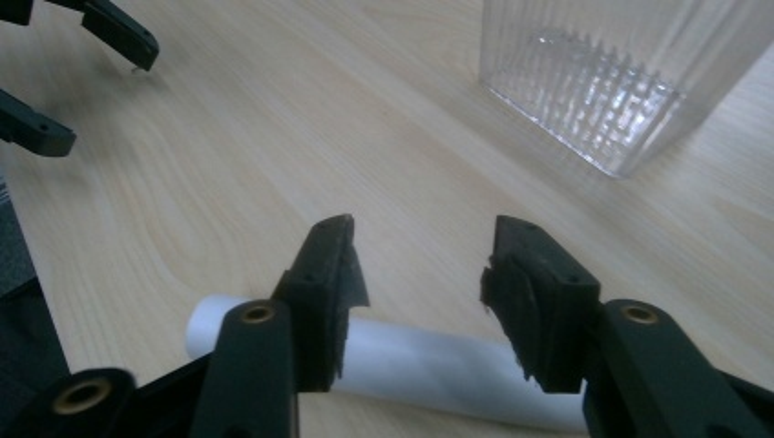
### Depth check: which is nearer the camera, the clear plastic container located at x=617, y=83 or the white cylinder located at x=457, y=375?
The white cylinder is closest.

